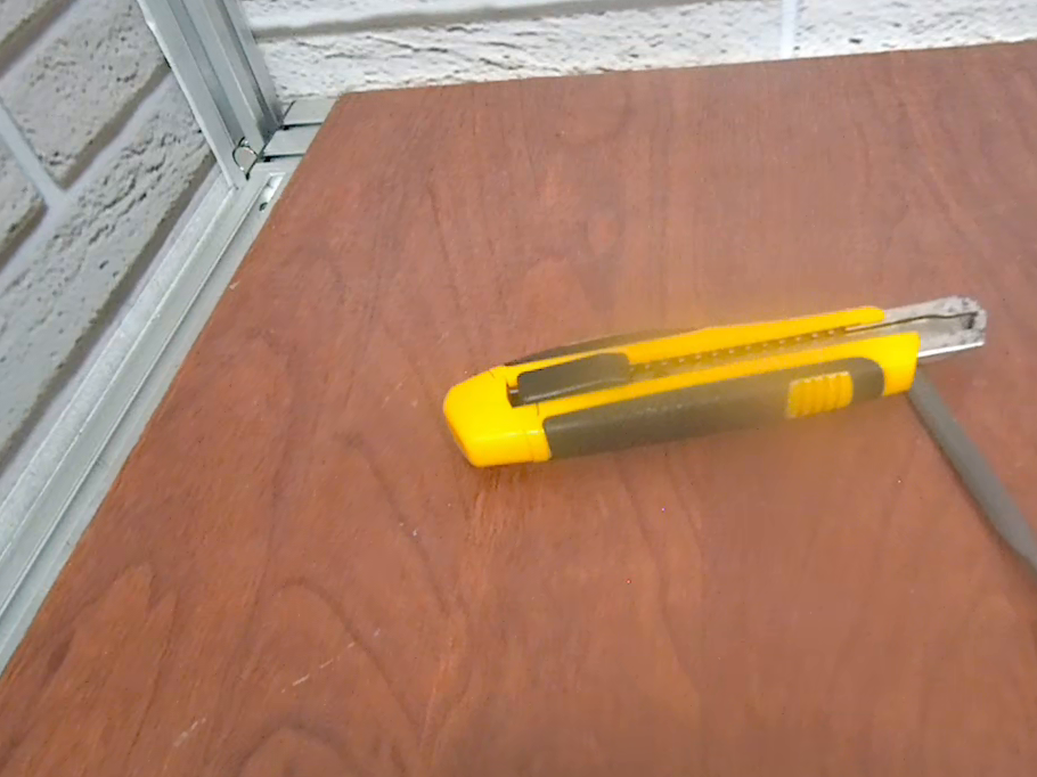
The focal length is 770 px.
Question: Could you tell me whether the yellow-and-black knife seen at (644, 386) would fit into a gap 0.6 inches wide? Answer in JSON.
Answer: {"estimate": false}

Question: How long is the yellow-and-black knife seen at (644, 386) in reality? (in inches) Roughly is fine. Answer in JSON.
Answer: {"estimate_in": 6}

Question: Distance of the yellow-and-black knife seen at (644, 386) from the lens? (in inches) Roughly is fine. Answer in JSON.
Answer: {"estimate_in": 9}

